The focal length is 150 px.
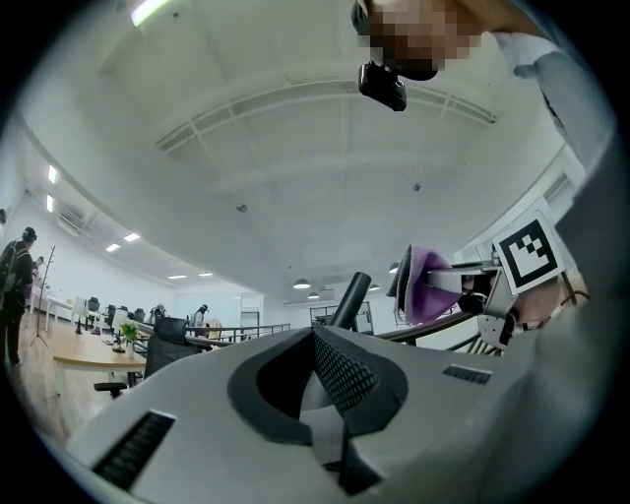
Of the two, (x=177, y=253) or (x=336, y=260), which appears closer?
(x=177, y=253)

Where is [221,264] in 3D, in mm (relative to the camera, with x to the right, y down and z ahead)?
(-2162, 290, 3107)

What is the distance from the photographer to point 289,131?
1864mm

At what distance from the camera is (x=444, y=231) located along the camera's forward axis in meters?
4.066

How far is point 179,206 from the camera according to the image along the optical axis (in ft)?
6.343

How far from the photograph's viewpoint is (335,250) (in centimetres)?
502.0

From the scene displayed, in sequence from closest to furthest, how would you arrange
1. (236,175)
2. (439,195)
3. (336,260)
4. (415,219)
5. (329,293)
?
(236,175), (439,195), (415,219), (336,260), (329,293)

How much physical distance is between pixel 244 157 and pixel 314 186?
1411 millimetres

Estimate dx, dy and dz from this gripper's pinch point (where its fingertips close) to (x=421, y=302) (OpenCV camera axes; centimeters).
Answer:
(16.5, 3.0, 9.6)

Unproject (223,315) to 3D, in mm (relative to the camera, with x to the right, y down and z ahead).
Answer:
(-3728, 2597, 5235)

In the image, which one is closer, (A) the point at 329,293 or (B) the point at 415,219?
(B) the point at 415,219

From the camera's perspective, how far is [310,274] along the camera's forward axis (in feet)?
21.337

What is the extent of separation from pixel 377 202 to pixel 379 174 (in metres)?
0.772

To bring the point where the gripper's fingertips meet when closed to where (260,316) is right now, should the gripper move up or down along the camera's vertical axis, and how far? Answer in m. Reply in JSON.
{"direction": "down", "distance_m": 2.484}

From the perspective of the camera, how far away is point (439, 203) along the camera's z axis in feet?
10.660

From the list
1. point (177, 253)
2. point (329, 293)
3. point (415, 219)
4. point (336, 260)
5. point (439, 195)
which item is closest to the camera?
point (177, 253)

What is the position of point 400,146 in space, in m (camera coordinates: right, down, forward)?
(1.501, -1.883, 2.111)

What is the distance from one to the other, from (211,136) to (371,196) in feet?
10.727

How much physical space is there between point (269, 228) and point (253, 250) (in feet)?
3.108

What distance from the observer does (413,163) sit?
239.5cm

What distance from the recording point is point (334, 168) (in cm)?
246.7

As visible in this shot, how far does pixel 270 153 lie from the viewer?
213.5 centimetres

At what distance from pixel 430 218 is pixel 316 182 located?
11.738 feet

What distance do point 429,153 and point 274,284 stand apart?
627.8cm

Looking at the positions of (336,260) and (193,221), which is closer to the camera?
(193,221)

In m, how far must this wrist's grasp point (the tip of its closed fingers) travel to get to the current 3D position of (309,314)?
7.882

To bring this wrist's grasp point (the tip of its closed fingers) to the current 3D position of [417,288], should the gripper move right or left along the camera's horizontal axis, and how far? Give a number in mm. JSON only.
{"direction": "right", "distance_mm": 157}
